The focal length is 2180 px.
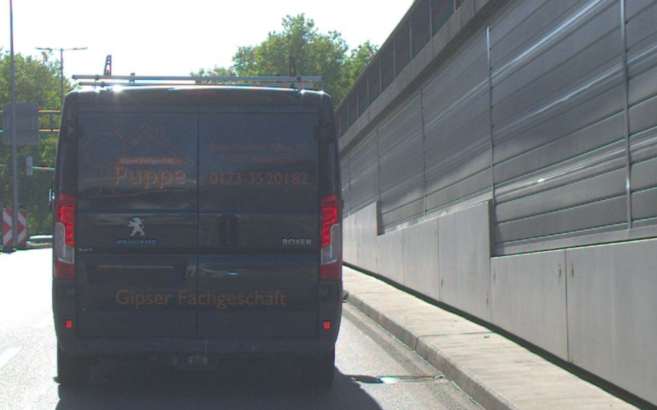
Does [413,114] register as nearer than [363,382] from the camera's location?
No

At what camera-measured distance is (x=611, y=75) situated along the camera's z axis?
1430 centimetres

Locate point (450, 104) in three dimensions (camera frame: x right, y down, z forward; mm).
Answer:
(1345, -1103, 24146)

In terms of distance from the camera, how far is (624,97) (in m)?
13.8

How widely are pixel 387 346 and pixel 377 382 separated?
3.92 metres

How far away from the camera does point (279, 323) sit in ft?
48.2

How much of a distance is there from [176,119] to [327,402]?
2.27m

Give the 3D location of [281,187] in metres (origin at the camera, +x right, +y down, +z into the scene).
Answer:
(-0.32, -0.12, 14.64)

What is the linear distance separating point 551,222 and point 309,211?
3.06 metres

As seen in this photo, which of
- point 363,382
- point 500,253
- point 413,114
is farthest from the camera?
point 413,114

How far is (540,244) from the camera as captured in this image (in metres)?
17.5

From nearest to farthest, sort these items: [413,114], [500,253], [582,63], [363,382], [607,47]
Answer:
[607,47], [582,63], [363,382], [500,253], [413,114]

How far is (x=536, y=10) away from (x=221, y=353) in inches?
179

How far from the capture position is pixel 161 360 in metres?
14.5

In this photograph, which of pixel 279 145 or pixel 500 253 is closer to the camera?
pixel 279 145

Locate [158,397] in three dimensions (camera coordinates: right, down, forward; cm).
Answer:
(-120, 136, 1546)

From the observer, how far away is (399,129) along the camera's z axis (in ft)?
100

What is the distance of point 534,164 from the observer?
703 inches

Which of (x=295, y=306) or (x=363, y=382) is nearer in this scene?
(x=295, y=306)

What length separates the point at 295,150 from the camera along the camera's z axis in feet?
48.0

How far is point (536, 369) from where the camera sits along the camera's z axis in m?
16.0

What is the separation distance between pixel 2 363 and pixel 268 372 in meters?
3.69

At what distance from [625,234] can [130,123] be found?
11.0 feet
